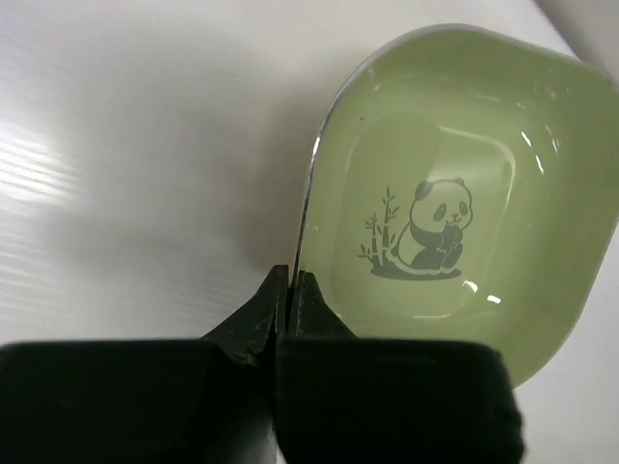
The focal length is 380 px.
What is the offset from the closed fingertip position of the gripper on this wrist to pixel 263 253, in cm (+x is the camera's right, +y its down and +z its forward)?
(-1.5, -0.8, 2.2)

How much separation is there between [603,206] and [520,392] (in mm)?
203

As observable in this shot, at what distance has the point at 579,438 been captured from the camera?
38.2cm

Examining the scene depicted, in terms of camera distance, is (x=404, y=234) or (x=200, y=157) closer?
(x=200, y=157)

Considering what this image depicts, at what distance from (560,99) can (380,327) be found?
12.9 cm

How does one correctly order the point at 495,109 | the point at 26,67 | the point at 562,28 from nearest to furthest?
the point at 26,67, the point at 495,109, the point at 562,28

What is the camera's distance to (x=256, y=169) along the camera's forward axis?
6.35 inches

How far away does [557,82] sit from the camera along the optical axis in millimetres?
159

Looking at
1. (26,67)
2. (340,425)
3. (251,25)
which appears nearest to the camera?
(340,425)

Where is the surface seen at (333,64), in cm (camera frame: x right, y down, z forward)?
(1.1, -7.7, 17.0)

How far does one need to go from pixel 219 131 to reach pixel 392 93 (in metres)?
0.073

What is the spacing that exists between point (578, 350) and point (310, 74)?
0.350 m

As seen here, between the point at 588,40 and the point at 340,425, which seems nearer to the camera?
the point at 340,425

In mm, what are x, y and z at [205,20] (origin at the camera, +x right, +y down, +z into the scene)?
(-39, -80, 140)

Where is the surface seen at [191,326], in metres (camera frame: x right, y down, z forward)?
(-0.051, 0.039, 0.164)

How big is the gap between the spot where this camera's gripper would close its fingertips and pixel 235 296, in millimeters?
36

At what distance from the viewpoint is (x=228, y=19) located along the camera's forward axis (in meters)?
0.144

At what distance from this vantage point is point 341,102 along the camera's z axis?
0.501 feet

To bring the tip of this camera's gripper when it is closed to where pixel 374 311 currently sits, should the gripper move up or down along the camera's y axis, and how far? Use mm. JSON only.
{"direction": "down", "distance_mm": 20}

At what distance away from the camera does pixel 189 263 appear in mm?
157

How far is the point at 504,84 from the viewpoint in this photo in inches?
6.37

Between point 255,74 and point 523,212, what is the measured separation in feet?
0.470

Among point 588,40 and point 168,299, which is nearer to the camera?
point 168,299

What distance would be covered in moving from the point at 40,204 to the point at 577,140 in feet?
0.724

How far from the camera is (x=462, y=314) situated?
194mm

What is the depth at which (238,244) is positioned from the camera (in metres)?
0.165

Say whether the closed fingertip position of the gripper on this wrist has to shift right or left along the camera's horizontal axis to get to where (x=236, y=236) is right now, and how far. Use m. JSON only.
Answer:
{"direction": "left", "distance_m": 0.025}
